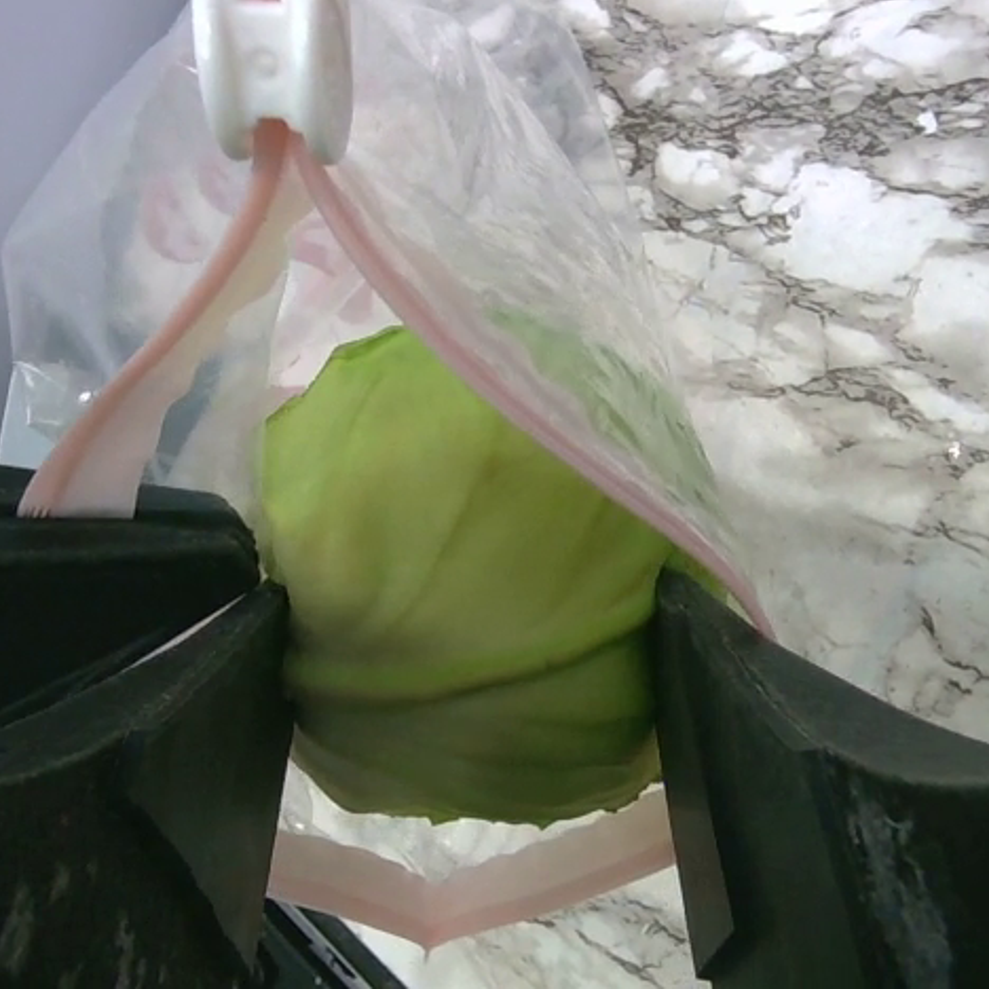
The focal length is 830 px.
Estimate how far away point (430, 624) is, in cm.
12.4
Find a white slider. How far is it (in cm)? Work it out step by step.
Position in the image: (273, 60)
Edges: (197, 69), (351, 69)
Span in pixels = 351 - 197 = 154 px
Actual span ~ 1.6 cm
Distance from the camera = focal length * actual span / span in pixels = 830 * 1.6 / 154 = 8.6 cm
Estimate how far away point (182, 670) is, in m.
0.100
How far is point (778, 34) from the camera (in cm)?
31.1
